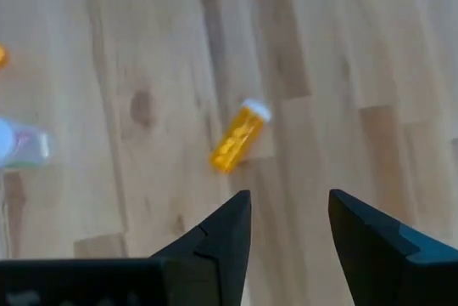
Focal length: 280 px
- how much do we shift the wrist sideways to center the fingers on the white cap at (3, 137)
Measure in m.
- I'd say 0.179 meters left.
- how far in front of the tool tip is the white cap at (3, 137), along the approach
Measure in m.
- Roughly 0.070 meters ahead of the tips.
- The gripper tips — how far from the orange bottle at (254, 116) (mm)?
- It's 137 millimeters.
